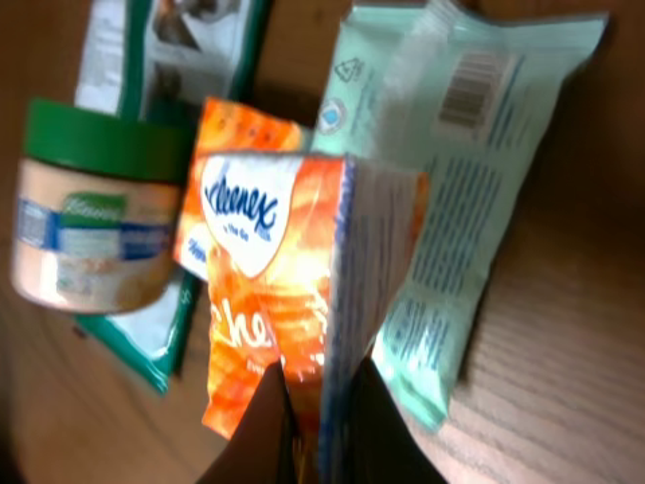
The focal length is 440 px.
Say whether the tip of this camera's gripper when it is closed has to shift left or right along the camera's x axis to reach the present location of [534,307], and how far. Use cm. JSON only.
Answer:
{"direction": "right", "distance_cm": 7.1}

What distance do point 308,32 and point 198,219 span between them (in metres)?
0.093

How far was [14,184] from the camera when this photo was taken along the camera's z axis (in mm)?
340

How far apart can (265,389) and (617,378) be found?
0.368 feet

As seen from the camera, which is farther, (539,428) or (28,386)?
(28,386)

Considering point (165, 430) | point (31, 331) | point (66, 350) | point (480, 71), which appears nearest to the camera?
point (480, 71)

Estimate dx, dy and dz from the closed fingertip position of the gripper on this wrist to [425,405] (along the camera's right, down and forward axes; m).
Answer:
(0.037, 0.021, 0.052)

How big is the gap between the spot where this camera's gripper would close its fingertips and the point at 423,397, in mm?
67

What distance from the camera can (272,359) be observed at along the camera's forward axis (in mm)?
94

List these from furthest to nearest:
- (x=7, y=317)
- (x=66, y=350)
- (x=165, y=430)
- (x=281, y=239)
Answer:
1. (x=7, y=317)
2. (x=66, y=350)
3. (x=165, y=430)
4. (x=281, y=239)

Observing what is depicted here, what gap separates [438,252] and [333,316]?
0.233 feet

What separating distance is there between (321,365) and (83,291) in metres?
0.139

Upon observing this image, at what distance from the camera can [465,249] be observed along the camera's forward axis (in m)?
0.134

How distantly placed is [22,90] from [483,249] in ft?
1.192

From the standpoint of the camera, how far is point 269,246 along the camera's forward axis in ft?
0.267

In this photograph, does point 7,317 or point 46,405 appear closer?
point 46,405

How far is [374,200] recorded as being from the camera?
0.266ft

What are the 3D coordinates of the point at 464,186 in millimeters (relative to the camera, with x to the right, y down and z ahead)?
(43, -17, 131)

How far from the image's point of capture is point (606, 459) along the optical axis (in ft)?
0.435

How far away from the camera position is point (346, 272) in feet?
0.248

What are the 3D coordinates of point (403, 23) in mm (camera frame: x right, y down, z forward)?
(28, -75, 149)

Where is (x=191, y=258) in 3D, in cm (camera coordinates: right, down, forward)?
(-5.7, 0.7, 18.9)

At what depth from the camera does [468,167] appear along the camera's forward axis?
0.131 m

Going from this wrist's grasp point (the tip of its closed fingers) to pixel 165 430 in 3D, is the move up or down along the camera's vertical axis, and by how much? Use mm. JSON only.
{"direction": "down", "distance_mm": 73}

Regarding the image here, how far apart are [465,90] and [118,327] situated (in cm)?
21.6

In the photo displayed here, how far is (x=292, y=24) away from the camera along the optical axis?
0.192 m

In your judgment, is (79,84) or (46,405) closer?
(79,84)
